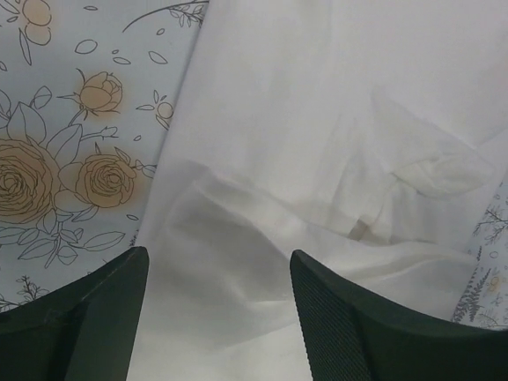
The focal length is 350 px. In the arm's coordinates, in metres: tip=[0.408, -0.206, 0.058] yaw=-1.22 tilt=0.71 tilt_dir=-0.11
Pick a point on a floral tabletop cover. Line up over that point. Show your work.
Floral tabletop cover: pixel (61, 88)
Going straight down, the gripper lands at: (197, 238)
Error right in the picture ≈ -0.057 m
Error up in the picture ≈ 0.070 m
Picture right, in the arm's axes = (cos(yaw), sin(yaw)) = (cos(-1.22), sin(-1.22)) = (0.344, -0.939)
Picture up, in the arm's axes = (-sin(yaw), cos(yaw)) = (0.939, 0.344)
Move = error right × picture right + error up × picture up = -0.057 × (0.344, -0.939) + 0.070 × (0.939, 0.344) = (0.046, 0.078) m
New position = tip + move = (0.408, -0.206) + (0.046, 0.078) = (0.454, -0.128) m
Length of the move = √(0.046² + 0.078²) = 0.091 m
Lined up already (within 0.02 m)? 0.091 ≥ 0.02, so no
